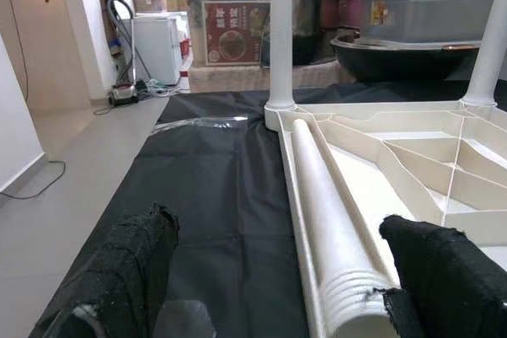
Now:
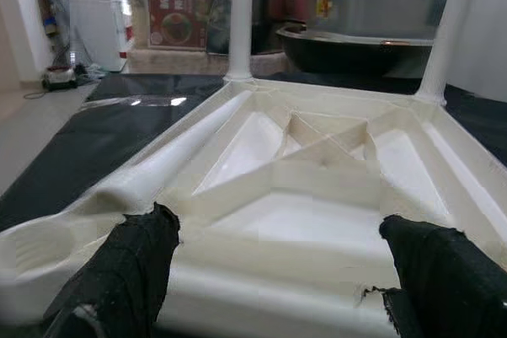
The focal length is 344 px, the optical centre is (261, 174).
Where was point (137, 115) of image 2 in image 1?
[204, 136]
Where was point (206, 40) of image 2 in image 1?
[261, 55]
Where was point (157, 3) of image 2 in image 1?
[214, 23]
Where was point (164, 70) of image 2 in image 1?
[221, 85]
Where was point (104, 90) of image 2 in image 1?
[171, 112]
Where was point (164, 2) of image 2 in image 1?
[221, 22]
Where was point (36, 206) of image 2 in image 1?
hidden
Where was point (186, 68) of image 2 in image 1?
[242, 82]
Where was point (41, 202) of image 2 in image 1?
hidden
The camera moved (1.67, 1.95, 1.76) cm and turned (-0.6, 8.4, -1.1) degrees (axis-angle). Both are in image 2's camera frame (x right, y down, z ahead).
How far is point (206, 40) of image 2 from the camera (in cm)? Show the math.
Match in image 1: (261, 55)
Lens distortion: small
Without the rotation = (261, 55) rotated by (0.6, -8.4, 1.1) degrees = (212, 49)
Parallax in y = 49 - 40 = 9 px, too small to triangulate
Depth by eye ~ 107.1 cm
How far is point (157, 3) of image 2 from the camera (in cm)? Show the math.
Match in image 1: (214, 23)
Lens distortion: small
Without the rotation = (214, 23) rotated by (0.6, -8.4, 1.1) degrees = (164, 12)
Parallax in y = 12 - 3 = 9 px, too small to triangulate
Depth by eye ~ 101.8 cm
